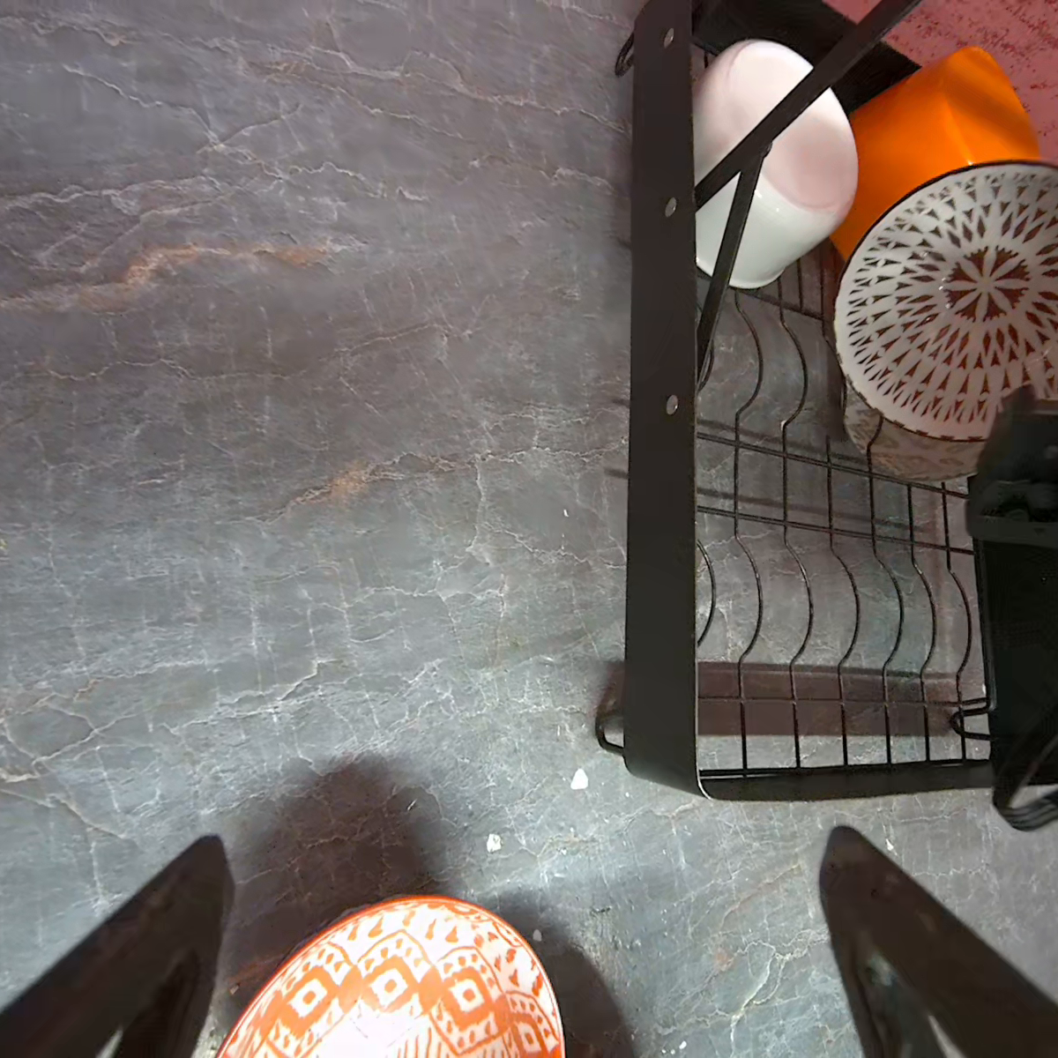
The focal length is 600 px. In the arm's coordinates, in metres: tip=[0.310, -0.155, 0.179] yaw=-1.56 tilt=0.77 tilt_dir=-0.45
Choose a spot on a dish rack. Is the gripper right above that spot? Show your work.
Dish rack: at (846, 651)
Going straight down, the gripper lands at: (355, 741)
Gap right in the picture: about 0.296 m
Gap up in the picture: about 0.033 m
Picture right, in the arm's axes = (cos(yaw), sin(yaw)) = (cos(-1.56), sin(-1.56)) = (0.011, -1.000)
Picture up, in the arm's axes = (-sin(yaw), cos(yaw)) = (1.000, 0.011)
Move = gap right * picture right + gap up * picture up = 0.296 * (0.011, -1.000) + 0.033 * (1.000, 0.011) = (0.036, -0.296) m
Goal = tip + move = (0.310, -0.155) + (0.036, -0.296) = (0.346, -0.451) m
Length of the move = sqrt(0.036^2 + (-0.296)^2) = 0.298 m
Lined up (within 0.02 m)? 0.298 >= 0.02, so no
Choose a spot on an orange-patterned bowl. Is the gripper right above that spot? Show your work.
Orange-patterned bowl: at (423, 979)
Going straight down, the gripper lands at: (355, 741)
Gap right in the picture: about 0.030 m
Gap up in the picture: about -0.084 m
Picture right, in the arm's axes = (cos(yaw), sin(yaw)) = (cos(-1.56), sin(-1.56)) = (0.011, -1.000)
Picture up, in the arm's axes = (-sin(yaw), cos(yaw)) = (1.000, 0.011)
Move = gap right * picture right + gap up * picture up = 0.030 * (0.011, -1.000) + (-0.084) * (1.000, 0.011) = (-0.084, -0.031) m
Goal = tip + move = (0.310, -0.155) + (-0.084, -0.031) = (0.226, -0.186) m
Length of the move = sqrt((-0.084)^2 + (-0.031)^2) = 0.090 m
Lined up (within 0.02 m)? 0.090 >= 0.02, so no
